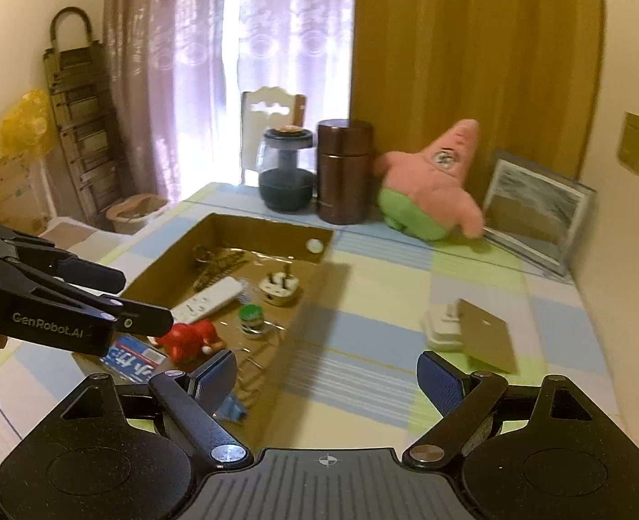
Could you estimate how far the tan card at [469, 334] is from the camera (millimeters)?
368 millimeters
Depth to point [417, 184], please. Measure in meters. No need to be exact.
0.56 meters
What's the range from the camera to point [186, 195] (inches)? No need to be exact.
78 inches
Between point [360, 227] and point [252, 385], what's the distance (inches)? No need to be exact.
16 inches
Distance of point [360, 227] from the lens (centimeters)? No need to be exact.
65 centimeters
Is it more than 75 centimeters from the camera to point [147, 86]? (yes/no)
Yes
